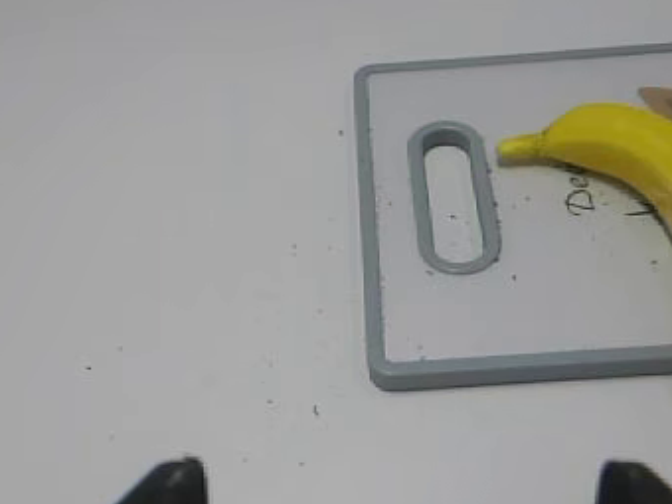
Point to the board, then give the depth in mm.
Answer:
(396, 226), 493 mm

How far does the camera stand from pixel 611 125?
491 millimetres

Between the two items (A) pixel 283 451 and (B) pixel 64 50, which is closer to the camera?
(A) pixel 283 451

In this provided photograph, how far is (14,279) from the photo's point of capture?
49.4 cm

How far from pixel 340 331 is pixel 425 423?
2.55 inches

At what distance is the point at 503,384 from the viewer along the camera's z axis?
0.427 meters

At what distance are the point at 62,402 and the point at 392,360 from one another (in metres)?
0.148

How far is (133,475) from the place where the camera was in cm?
41.1

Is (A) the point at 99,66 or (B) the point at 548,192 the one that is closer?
(B) the point at 548,192

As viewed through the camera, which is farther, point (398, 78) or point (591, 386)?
point (398, 78)

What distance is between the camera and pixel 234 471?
0.407 meters

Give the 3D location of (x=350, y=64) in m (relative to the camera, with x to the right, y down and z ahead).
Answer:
(0.009, -0.114, 0.593)

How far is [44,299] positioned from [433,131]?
0.223 metres

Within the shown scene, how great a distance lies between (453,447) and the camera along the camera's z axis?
40.6 centimetres

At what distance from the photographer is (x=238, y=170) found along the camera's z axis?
0.536 meters

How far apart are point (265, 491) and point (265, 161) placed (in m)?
0.204

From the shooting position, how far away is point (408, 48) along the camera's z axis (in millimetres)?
600

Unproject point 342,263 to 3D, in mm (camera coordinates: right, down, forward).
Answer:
(3, 6, 482)
